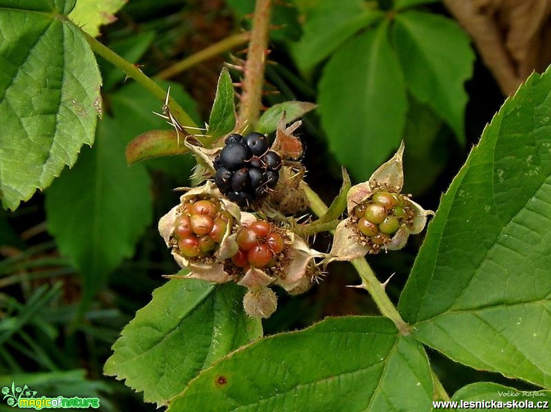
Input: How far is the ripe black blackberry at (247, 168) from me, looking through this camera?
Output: 0.173m
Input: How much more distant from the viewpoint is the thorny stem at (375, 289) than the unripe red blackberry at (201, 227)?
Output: 0.025m
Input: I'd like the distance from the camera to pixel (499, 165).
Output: 0.184m
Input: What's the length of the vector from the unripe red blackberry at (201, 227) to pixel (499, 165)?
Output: 0.063m
